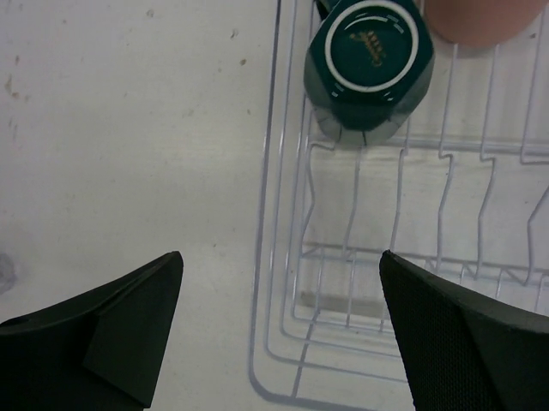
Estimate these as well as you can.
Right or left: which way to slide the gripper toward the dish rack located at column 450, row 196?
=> Right.
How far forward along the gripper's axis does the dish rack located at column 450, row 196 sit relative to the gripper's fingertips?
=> 4.7 inches.
